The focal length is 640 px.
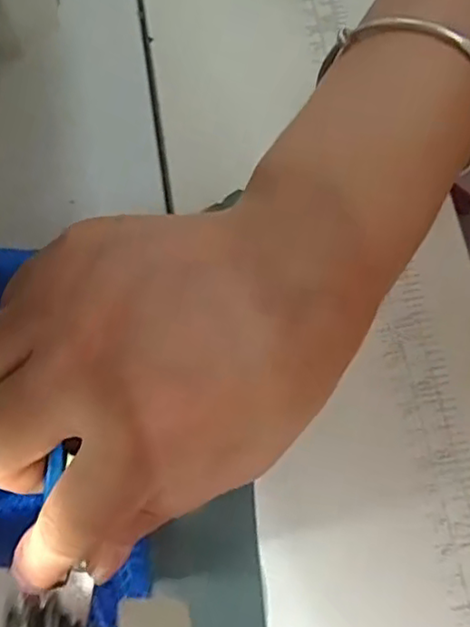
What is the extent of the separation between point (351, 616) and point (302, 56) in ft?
0.78

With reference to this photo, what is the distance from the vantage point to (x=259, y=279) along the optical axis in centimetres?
16.4

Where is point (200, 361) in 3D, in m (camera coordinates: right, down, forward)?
(-0.008, 0.011, 0.152)

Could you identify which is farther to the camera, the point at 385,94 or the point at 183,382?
the point at 385,94

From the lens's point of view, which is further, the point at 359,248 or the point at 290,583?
the point at 290,583

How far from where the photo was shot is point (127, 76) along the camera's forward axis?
297 millimetres

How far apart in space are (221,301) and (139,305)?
2.0 cm

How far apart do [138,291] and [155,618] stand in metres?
0.12

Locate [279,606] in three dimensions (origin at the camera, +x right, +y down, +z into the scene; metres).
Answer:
(0.014, 0.100, 0.229)

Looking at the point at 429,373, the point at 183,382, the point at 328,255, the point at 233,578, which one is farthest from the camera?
the point at 429,373

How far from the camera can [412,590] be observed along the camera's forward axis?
23.6 cm

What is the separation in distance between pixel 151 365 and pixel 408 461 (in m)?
0.14

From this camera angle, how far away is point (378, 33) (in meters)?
0.21

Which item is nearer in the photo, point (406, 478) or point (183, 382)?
point (183, 382)

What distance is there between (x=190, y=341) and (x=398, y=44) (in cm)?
12.5

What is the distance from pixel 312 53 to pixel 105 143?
0.11 m

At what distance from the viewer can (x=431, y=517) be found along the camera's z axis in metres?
0.24

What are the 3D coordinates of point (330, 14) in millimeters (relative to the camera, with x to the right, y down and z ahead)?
(46, -145, 311)

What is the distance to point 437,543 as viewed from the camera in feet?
0.80

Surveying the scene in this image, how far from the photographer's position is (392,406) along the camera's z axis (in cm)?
25.5

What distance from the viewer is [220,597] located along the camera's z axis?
0.738ft

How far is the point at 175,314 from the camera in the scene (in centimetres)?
15.7

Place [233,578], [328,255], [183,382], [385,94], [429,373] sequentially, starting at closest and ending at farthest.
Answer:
[183,382], [328,255], [385,94], [233,578], [429,373]
